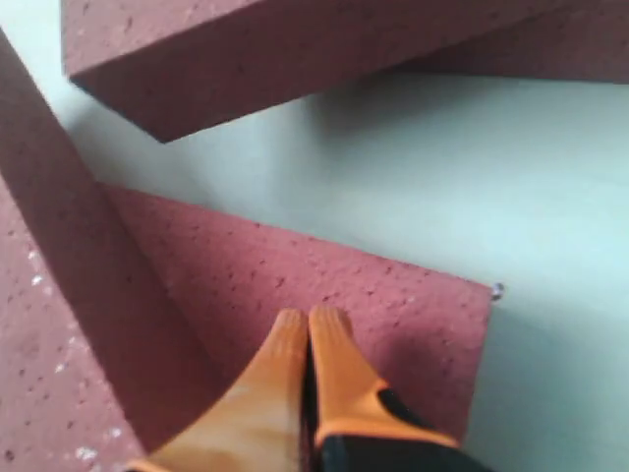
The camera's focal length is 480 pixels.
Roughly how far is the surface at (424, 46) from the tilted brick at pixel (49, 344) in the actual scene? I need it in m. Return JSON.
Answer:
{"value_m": 0.125}
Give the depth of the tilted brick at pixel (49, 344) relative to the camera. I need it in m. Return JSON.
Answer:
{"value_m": 0.114}
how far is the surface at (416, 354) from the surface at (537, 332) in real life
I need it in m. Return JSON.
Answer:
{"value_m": 0.058}
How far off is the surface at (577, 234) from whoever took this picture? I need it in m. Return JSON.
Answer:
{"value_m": 0.173}
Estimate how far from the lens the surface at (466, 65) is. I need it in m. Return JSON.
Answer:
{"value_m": 0.195}
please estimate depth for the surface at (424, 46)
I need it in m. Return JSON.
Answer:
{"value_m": 0.141}
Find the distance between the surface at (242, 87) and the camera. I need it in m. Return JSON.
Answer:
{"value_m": 0.147}
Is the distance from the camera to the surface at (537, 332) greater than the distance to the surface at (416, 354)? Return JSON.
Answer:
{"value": true}
